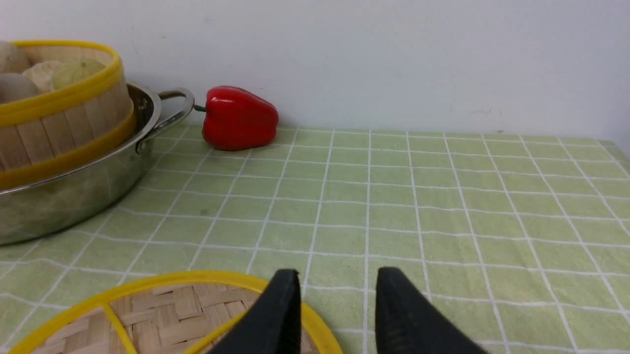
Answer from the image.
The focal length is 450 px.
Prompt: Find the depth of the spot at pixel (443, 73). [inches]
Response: 20.7 inches

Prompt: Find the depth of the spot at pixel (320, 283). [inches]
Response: 13.2 inches

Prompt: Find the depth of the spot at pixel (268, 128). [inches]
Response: 20.4 inches

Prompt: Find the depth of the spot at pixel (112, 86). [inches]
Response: 15.7 inches

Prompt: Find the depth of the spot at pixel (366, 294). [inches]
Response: 12.8 inches

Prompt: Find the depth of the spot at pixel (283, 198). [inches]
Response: 17.1 inches

